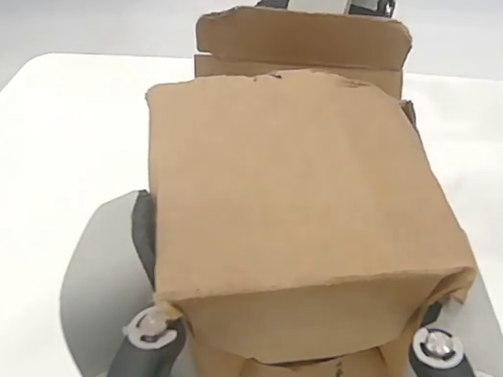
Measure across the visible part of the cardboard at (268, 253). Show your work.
True span ≈ 6.7 cm
Edge pixels: (157, 263), (465, 237)
Span in the image = √((465 − 157)² + (263 − 237)²) = 309 px
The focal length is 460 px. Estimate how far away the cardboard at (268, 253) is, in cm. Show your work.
Distance = focal length × true span / span in the image = 460 × 6.7 / 309 = 10.0 cm
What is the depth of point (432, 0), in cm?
222.0
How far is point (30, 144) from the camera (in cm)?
43.5
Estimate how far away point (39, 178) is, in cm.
40.5
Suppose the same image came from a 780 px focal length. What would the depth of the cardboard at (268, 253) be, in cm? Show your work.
Distance = focal length × true span / span in the image = 780 × 6.7 / 309 = 16.9 cm
